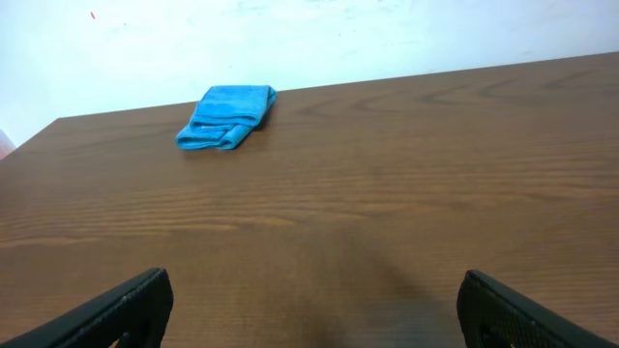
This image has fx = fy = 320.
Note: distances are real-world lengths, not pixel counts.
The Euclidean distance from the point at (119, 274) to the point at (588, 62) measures 78 cm.
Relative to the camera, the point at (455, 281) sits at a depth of 26 cm.
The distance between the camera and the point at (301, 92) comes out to 60 cm.
